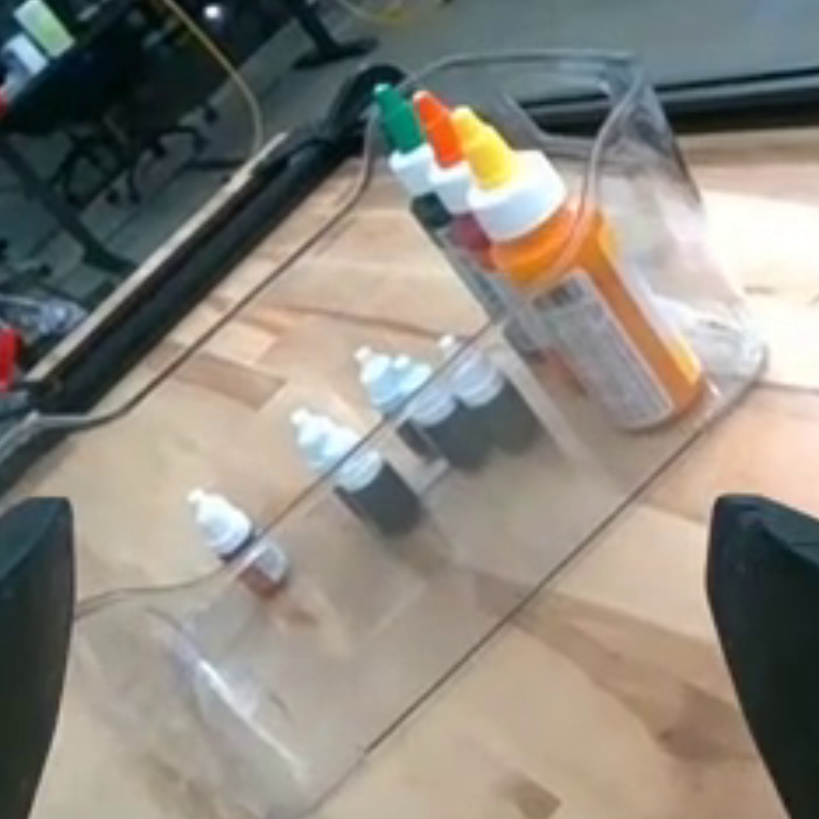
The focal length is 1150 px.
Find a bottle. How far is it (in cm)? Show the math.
Position in the image: (631, 358)
Edges: (474, 129), (671, 418)
Apparent size = √((671 - 474)² + (418 - 129)²) = 350 px
Real size ≈ 11.3 cm
Distance = focal length · real size / apparent size = 1150 · 11.3 / 350 = 37.1 cm
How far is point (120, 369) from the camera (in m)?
0.779
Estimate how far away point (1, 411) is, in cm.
78.4
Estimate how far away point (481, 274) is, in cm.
40.0
